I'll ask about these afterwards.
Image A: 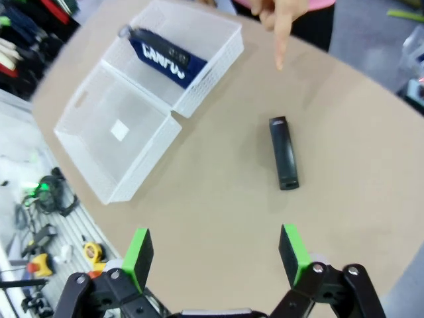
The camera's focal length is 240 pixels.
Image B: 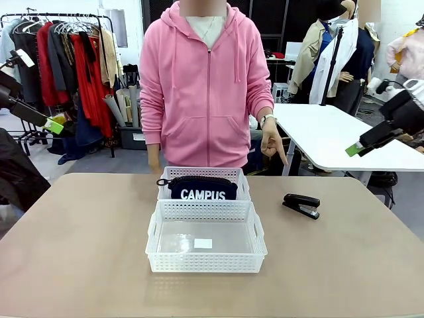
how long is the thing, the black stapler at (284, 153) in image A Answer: 0.122 meters.
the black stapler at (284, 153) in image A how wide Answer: 0.031 meters.
